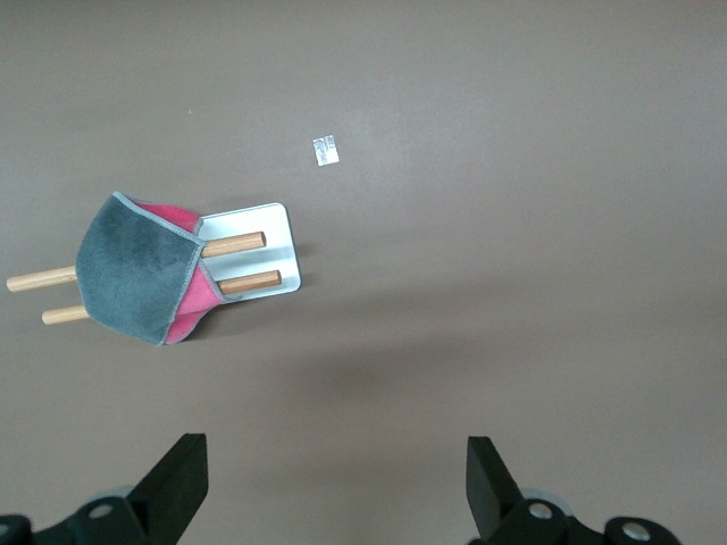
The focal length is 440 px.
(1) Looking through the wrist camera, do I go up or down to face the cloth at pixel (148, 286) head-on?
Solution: In the picture, up.
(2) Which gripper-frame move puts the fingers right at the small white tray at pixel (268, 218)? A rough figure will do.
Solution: About 11 cm left, 10 cm up and 36 cm forward.
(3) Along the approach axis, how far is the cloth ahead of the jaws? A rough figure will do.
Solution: Around 24 cm forward.
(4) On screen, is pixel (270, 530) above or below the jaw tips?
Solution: Pixel (270, 530) appears below the jaw tips in the image.
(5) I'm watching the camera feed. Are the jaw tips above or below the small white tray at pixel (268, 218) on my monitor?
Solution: In the image, the jaw tips are below the small white tray at pixel (268, 218).
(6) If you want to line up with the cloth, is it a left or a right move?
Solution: Going by the photo, left.
